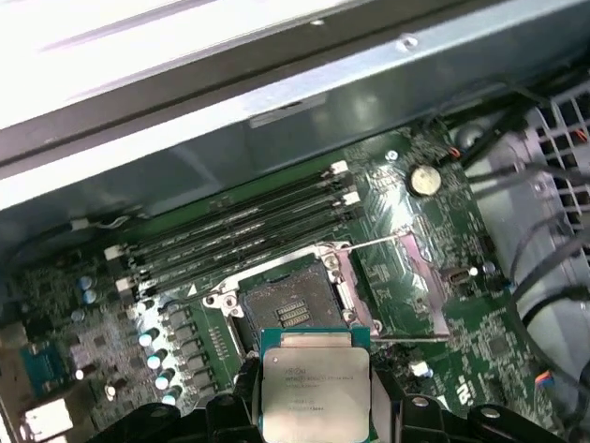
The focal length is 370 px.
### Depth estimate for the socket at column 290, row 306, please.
0.242 m

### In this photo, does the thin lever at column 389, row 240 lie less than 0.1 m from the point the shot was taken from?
no

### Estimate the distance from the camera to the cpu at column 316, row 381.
0.147 m

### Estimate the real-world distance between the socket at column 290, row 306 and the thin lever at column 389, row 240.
0.079 m

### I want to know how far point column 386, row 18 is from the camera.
0.098 m

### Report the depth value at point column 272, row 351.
0.147 m

